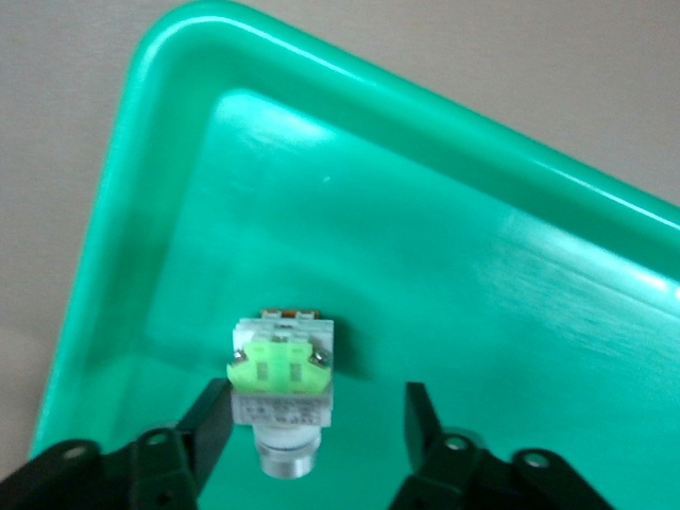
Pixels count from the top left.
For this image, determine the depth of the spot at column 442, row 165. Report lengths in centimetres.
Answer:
15.0 cm
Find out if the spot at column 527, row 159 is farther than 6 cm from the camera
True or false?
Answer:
true
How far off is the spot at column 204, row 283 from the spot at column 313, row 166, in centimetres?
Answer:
6.6 cm
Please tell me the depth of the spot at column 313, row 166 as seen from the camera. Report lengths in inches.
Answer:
6.1 in
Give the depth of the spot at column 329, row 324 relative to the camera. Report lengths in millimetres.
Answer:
161 mm
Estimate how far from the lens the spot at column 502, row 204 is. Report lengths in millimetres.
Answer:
158 mm
